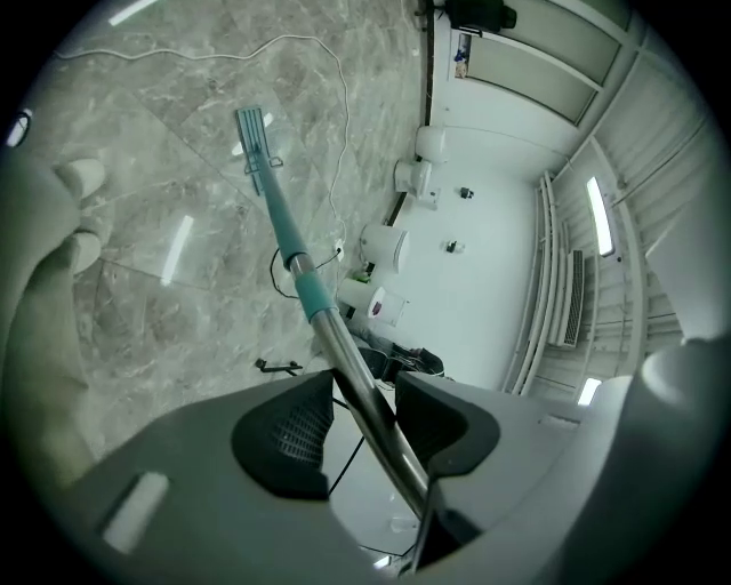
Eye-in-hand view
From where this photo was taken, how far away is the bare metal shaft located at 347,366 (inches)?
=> roughly 4 in
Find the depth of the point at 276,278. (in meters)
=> roughly 0.92 m
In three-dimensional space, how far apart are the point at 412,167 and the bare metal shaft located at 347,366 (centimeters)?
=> roughly 255 cm
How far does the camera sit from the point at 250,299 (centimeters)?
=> roughly 79 cm
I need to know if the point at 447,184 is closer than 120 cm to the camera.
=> no
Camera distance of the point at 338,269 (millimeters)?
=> roughly 1649 mm
